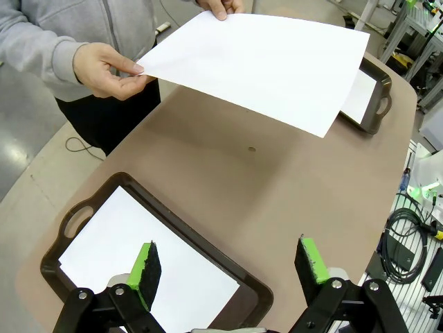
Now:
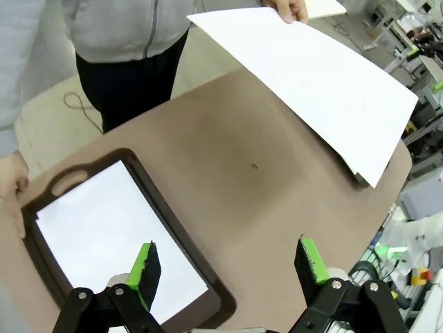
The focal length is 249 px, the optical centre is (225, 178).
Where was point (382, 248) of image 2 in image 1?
[415, 190]
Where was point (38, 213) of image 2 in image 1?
[60, 259]
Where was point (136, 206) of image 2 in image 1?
[145, 224]
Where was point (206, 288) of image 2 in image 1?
[238, 285]
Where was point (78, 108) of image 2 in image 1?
[82, 150]
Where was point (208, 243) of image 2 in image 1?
[226, 239]
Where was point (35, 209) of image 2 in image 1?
[57, 256]
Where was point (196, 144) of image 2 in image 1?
[187, 146]
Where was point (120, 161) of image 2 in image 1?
[119, 186]
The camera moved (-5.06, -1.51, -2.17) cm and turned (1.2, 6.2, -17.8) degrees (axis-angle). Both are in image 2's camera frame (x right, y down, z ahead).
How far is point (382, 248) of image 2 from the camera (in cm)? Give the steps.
Same point in image 1: (415, 190)
Lens distortion: too large to triangulate
Estimated depth ≈ 77.5 cm
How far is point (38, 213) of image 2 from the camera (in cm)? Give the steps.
Same point in image 1: (60, 259)
Lens distortion: too large to triangulate
Estimated depth ≈ 39.8 cm
